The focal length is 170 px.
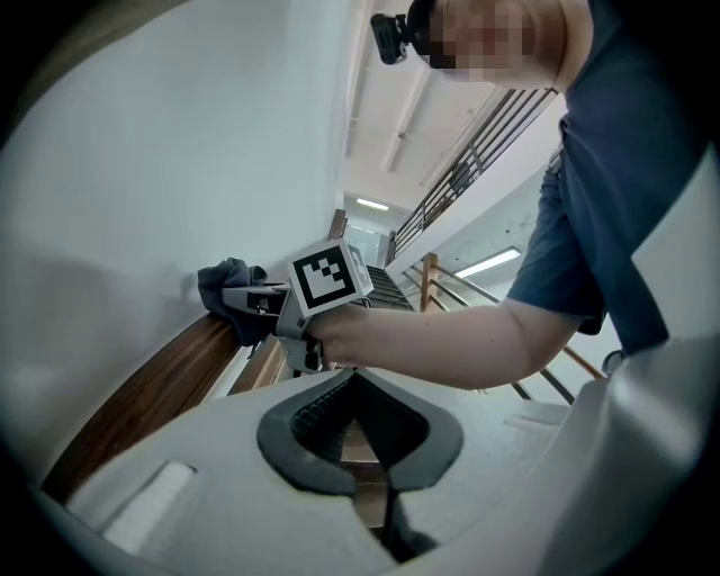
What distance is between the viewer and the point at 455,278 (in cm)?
171.5

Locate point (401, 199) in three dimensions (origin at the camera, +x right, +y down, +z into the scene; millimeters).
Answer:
(1273, -2719, 4892)

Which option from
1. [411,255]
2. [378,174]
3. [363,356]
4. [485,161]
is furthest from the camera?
[378,174]

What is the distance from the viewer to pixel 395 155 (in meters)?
4.265

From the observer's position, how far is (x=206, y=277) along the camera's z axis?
181mm

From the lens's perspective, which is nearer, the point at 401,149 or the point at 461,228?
the point at 461,228

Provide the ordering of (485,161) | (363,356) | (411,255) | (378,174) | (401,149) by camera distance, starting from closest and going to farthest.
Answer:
(363,356) < (485,161) < (411,255) < (401,149) < (378,174)

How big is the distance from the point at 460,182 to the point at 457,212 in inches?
27.16

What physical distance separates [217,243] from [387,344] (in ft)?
1.044

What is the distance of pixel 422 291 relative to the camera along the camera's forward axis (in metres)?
2.206

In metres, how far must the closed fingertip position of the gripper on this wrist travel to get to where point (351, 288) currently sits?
0.076

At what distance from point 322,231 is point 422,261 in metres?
1.661

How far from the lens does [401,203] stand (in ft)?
15.981

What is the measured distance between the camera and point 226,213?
0.244 metres

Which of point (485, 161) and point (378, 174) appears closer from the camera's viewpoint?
point (485, 161)

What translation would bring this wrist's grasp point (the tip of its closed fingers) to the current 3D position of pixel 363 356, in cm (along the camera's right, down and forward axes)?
(-0.4, 2.3, 6.9)

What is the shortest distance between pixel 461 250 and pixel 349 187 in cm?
389.7

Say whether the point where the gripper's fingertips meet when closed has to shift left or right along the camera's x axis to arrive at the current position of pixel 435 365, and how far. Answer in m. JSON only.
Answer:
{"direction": "right", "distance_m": 0.073}

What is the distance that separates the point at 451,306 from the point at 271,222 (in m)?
3.411

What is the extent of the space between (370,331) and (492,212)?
5.976 ft

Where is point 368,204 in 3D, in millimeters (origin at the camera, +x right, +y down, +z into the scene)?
(285, -2887, 5591)

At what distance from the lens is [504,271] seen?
2193 mm

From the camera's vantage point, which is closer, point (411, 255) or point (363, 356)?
point (363, 356)

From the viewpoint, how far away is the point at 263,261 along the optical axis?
0.456 metres

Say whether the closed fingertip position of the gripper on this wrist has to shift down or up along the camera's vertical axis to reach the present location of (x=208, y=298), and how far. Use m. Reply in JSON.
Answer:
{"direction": "up", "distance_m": 0.037}

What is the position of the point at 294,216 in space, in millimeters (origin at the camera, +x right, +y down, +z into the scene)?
(-262, -279, 622)

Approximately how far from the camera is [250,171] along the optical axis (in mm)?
267
